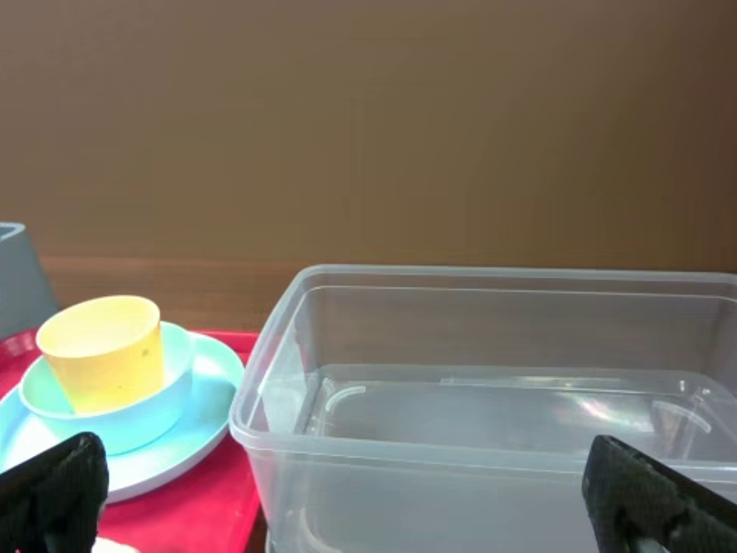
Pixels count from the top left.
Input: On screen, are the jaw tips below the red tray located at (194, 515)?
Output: no
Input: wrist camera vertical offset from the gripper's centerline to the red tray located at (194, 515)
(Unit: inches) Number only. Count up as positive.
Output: -7.3
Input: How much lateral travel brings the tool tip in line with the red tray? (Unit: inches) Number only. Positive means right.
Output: -3.7
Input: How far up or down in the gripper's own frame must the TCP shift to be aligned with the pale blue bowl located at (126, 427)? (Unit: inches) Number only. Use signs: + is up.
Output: -5.9
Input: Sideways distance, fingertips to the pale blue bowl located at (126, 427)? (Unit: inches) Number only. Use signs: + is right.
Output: -5.6
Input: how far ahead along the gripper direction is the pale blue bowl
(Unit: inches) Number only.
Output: 6.9
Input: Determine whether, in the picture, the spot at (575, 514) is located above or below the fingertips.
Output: below
